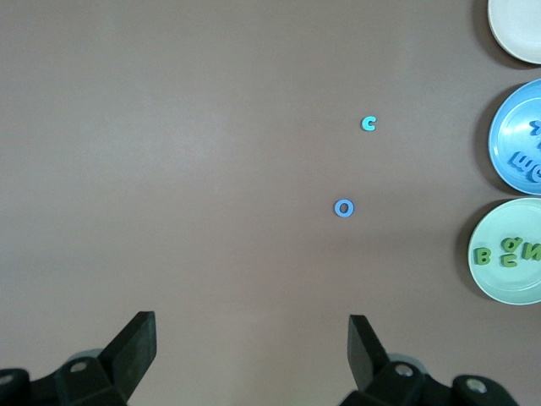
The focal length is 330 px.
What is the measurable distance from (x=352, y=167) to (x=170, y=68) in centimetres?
36.8

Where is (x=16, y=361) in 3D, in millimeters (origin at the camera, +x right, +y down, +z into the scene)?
(-524, 316, 665)

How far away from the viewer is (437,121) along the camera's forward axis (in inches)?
22.75

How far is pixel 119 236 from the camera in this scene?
622 millimetres

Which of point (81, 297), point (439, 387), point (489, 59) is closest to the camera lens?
point (439, 387)

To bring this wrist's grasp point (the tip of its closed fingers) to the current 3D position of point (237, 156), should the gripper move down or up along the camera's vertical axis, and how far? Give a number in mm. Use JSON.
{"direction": "up", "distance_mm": 153}

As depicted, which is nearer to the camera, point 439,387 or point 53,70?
point 439,387

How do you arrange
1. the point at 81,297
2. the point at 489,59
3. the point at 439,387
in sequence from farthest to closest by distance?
the point at 81,297 > the point at 489,59 > the point at 439,387

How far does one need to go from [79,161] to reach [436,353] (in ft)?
2.548

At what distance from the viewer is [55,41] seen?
0.576m

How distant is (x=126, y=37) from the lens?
571 millimetres

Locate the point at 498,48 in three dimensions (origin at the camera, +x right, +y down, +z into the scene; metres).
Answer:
(0.387, -0.272, 0.559)

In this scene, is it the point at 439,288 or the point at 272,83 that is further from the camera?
the point at 439,288

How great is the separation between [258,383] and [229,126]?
20.02 inches

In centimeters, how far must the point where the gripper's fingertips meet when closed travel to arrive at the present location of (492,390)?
10.2

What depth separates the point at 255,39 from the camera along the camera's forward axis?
566mm

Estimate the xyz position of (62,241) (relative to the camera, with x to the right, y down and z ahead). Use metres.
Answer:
(-0.405, 0.067, 0.626)

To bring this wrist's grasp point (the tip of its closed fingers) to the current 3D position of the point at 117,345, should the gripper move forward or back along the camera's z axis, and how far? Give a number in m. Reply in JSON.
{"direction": "back", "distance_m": 0.045}

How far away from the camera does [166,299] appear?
25.12 inches

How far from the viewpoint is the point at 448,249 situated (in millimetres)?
609

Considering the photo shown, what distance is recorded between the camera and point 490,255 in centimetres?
60.1

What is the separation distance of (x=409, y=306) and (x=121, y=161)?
60.9 cm

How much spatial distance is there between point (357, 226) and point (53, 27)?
2.123ft

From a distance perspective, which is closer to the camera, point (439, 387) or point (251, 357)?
point (439, 387)

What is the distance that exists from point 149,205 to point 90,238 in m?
0.135

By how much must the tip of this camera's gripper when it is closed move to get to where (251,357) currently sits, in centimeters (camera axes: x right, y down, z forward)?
(-3.3, 23.8, 48.6)

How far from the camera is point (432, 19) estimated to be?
0.555m
